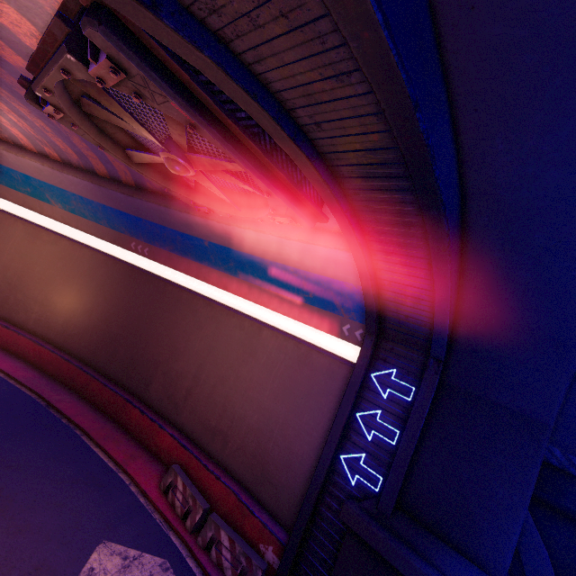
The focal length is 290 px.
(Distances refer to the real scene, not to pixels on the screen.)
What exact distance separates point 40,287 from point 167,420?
12.4 m

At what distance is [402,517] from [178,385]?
1102 cm

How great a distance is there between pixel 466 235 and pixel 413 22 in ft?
15.2

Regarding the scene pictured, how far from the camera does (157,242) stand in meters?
16.2

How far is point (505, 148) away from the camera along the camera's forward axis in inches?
170

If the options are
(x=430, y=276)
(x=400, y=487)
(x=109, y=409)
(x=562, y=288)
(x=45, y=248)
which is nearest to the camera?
(x=562, y=288)

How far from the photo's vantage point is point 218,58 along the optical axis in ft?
11.9

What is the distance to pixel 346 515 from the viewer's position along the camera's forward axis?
832cm

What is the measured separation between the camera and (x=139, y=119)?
6773 mm

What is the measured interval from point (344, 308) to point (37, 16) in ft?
33.9

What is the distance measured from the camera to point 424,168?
4246 mm

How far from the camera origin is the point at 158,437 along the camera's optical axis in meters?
13.6

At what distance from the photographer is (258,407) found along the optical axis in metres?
12.4

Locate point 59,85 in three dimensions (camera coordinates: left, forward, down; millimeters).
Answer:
(4645, 5863, -4132)

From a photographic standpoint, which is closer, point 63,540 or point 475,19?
point 475,19

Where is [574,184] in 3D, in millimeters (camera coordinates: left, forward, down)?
(-4296, 4316, -1558)

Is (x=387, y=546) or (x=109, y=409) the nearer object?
(x=387, y=546)

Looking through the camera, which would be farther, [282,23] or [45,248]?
[45,248]

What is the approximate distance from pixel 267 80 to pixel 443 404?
9.07 metres

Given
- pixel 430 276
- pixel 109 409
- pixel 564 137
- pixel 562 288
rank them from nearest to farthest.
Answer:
pixel 564 137
pixel 562 288
pixel 430 276
pixel 109 409

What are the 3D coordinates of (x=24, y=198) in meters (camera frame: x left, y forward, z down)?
(16.98, 18.58, -5.78)

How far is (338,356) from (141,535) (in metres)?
8.99

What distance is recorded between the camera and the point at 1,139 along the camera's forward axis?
16.2 metres
